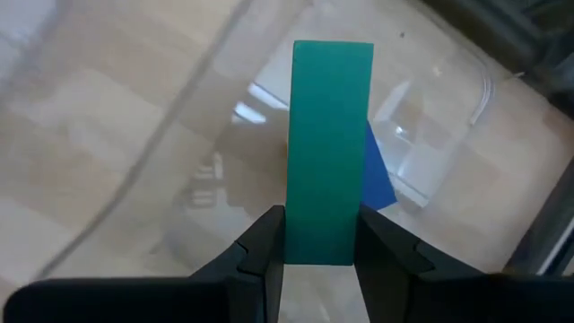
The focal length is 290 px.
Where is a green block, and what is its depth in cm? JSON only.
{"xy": [332, 63], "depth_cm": 9.0}
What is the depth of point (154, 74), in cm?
18.3
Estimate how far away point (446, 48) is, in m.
0.204
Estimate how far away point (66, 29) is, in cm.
17.4
